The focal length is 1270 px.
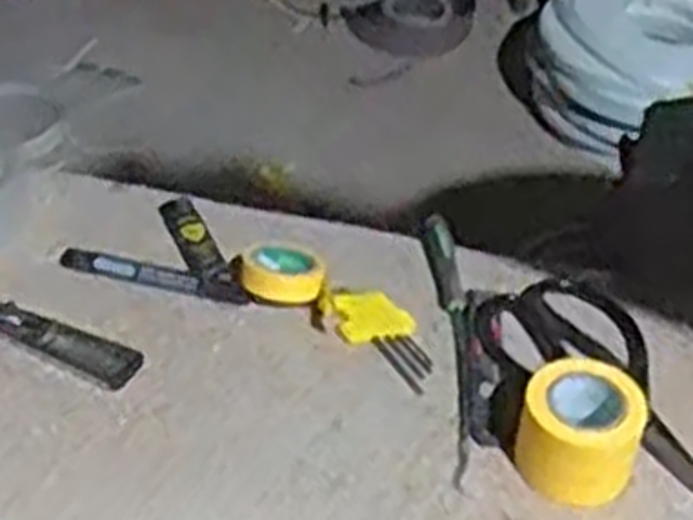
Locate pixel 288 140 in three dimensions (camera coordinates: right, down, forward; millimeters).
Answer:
(-115, -235, 2515)

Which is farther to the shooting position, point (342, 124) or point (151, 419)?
point (342, 124)

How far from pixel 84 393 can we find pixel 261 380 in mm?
109

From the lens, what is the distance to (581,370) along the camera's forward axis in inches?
29.13

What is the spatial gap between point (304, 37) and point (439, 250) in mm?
1867

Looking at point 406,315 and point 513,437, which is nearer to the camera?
point 513,437

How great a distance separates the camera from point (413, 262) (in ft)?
2.826

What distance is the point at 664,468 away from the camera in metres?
0.763

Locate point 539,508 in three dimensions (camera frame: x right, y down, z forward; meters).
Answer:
(0.108, 0.140, 0.724)

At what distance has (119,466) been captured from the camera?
735 millimetres

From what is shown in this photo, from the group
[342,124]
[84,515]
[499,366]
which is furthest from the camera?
[342,124]

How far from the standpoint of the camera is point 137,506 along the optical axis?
71.7cm

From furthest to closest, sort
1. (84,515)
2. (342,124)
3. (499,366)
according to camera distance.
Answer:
1. (342,124)
2. (499,366)
3. (84,515)

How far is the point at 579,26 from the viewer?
239.0 cm

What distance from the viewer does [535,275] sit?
0.864 meters

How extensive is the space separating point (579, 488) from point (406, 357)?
0.471 ft

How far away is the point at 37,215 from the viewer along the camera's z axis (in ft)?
2.853

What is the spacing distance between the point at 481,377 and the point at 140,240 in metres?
0.250

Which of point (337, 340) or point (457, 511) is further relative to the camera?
point (337, 340)

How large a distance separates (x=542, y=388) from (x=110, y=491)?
0.835 feet

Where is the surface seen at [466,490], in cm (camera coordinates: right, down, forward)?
(6.8, 13.1, 73.0)

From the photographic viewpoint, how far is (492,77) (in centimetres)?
248.2

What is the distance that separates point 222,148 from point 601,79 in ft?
2.396
